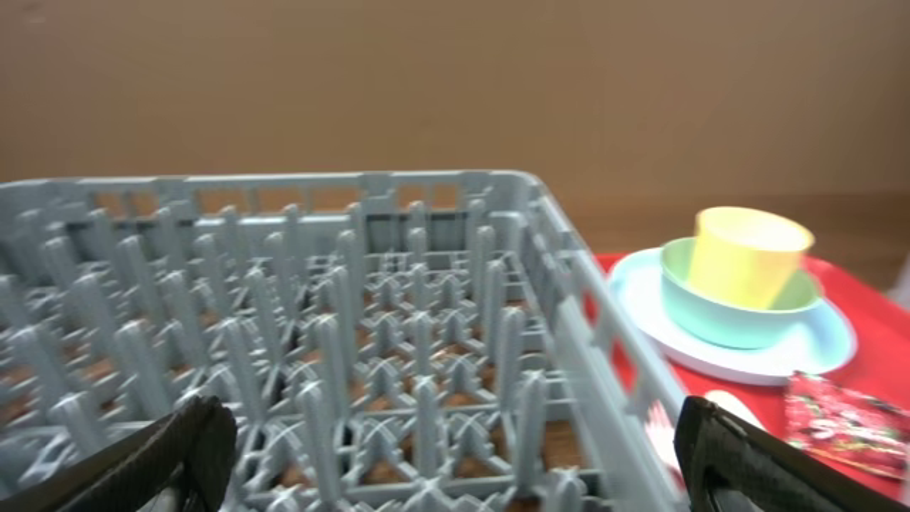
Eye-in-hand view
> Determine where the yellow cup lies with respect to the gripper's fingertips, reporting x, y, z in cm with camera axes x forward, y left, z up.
(24.4, -22.2, 4.3)
